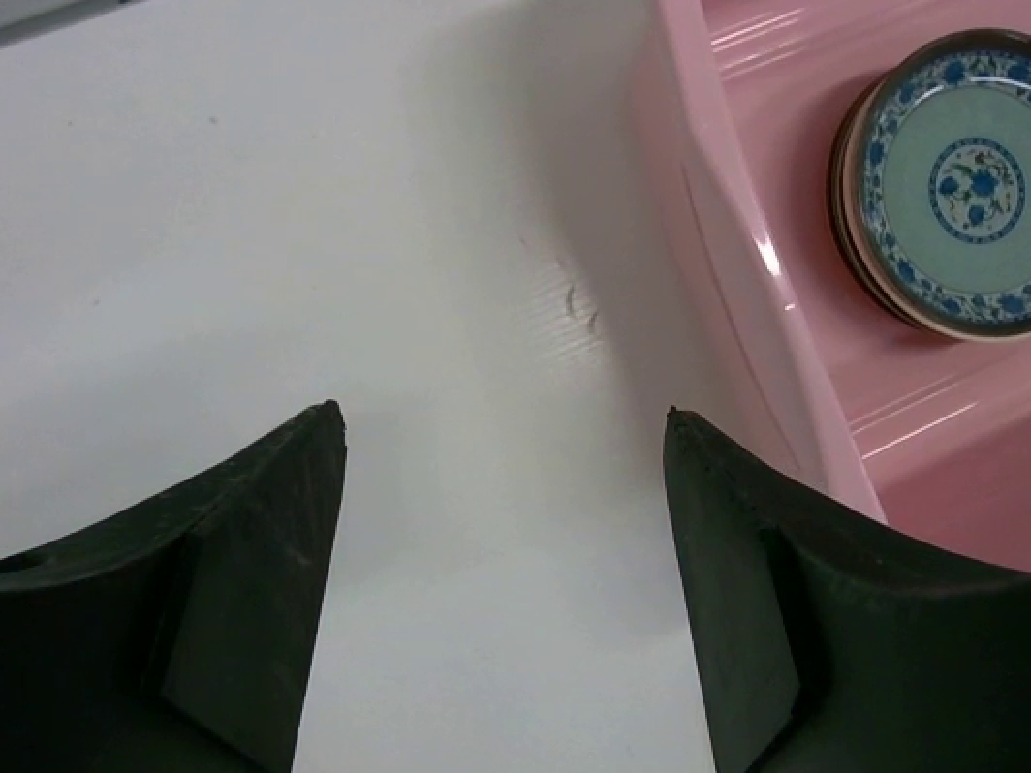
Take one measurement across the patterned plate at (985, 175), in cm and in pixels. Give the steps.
Real span: about 14.8 cm
Edge pixels: (983, 31), (983, 338)
Span in the image = 338 - 31 = 307 px
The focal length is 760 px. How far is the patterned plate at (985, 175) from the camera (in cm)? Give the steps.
Depth = focal length * real span / span in the image = 760 * 14.8 / 307 = 36.6 cm
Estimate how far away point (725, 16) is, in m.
0.397
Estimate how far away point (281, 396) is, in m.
0.373
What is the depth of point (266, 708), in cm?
10.5
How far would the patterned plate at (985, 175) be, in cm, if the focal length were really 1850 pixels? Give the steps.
Depth = focal length * real span / span in the image = 1850 * 14.8 / 307 = 89.2 cm
